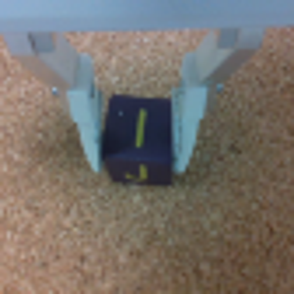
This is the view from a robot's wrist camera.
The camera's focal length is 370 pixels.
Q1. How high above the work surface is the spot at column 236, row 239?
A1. 0.0 inches

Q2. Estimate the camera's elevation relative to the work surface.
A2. 7.6 inches

